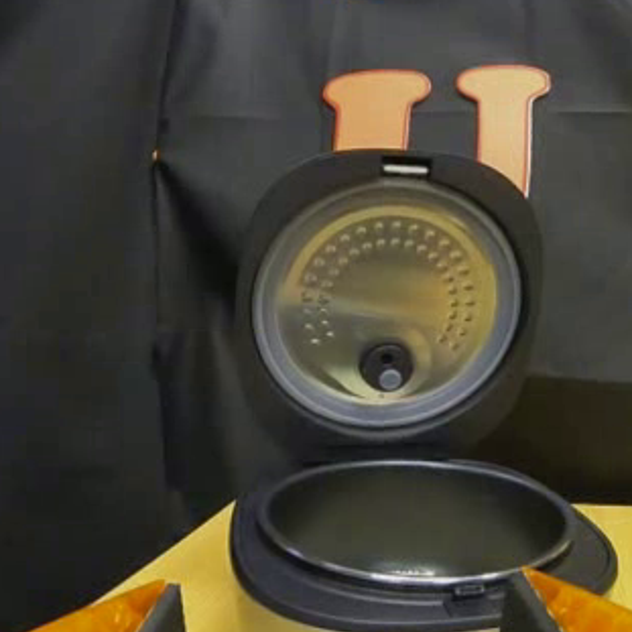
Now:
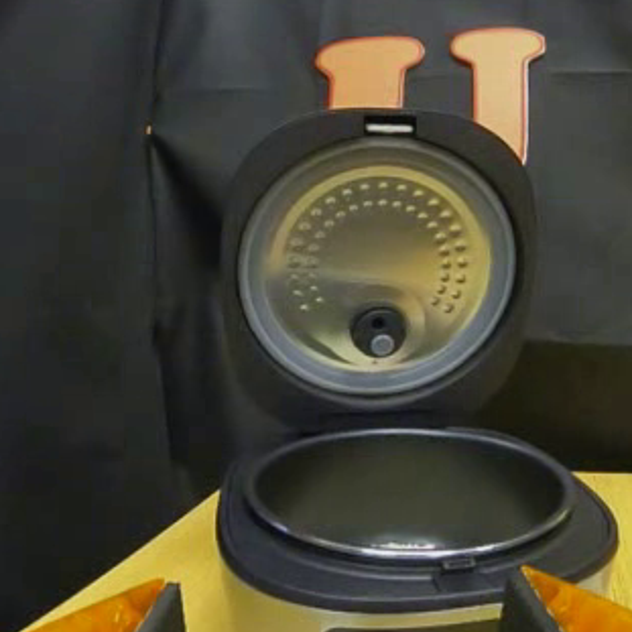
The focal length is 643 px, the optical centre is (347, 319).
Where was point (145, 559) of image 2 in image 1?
[145, 576]
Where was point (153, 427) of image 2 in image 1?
[150, 451]
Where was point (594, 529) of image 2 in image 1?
[594, 558]
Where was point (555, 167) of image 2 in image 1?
[557, 205]
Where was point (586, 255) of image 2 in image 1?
[583, 290]
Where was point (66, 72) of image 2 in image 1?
[75, 92]
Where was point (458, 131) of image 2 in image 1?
[470, 173]
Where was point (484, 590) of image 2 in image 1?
[491, 614]
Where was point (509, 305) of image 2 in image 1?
[512, 343]
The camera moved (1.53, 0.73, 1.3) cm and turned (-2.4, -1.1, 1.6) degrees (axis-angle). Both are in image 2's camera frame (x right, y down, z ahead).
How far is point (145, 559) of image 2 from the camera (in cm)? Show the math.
Same point in image 1: (145, 576)
Lens distortion: too large to triangulate
Depth ≈ 50.2 cm
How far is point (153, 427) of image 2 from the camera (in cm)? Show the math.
Same point in image 1: (150, 451)
Lens distortion: too large to triangulate
Depth ≈ 93.8 cm
